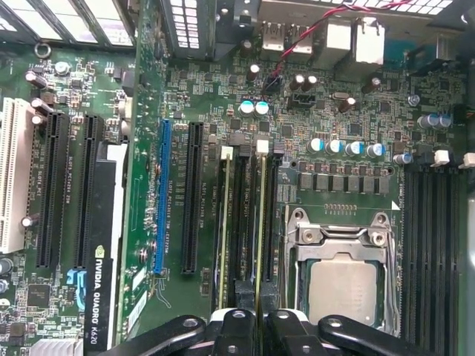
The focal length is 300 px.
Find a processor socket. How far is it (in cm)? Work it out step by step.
Pixel: (342, 282)
Edges: (283, 268), (394, 273)
Size in the image = √((394 - 283)² + (273 - 268)²) = 111 px
True size ≈ 7.4 cm
Depth = focal length × true size / size in the image = 300 × 7.4 / 111 = 20.0 cm
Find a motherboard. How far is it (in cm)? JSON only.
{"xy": [194, 89], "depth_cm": 18.6}
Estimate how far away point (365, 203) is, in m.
0.193
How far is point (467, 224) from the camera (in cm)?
20.0
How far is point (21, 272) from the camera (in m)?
0.171
